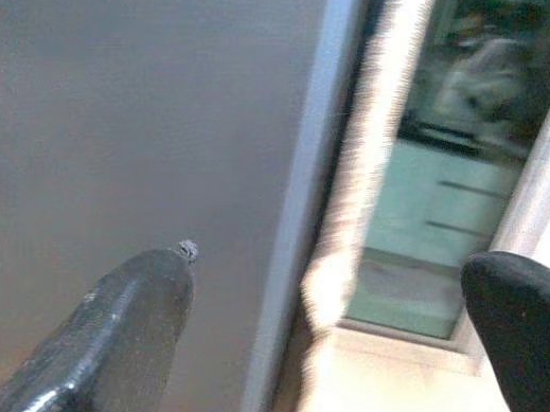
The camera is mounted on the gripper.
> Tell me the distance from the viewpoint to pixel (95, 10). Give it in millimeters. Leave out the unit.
218
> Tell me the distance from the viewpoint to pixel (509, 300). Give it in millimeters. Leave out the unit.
79
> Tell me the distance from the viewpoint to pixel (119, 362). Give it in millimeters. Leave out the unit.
63
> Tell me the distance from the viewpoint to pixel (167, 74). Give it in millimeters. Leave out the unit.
225
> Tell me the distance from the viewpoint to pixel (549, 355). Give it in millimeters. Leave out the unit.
67
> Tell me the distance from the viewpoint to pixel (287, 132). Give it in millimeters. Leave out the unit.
230
